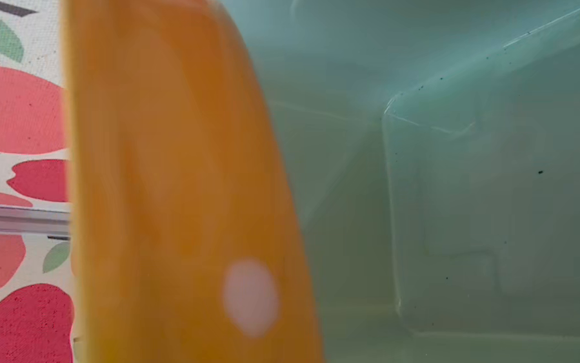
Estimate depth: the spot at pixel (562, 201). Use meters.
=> about 0.286 m
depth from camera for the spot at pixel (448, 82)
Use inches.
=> about 14.2 in
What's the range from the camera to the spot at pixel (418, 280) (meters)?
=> about 0.354 m
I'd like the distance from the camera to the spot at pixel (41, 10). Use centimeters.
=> about 31.7 cm
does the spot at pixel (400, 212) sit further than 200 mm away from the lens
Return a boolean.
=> true
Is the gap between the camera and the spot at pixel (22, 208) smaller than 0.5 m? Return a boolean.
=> false
